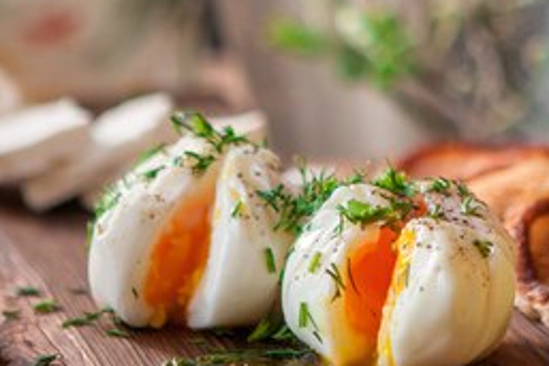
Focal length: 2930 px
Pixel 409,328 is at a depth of 65.4 cm.
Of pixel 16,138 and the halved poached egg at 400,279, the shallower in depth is the halved poached egg at 400,279.
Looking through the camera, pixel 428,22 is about 84.5 cm away.
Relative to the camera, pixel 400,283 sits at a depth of 65.7 cm.
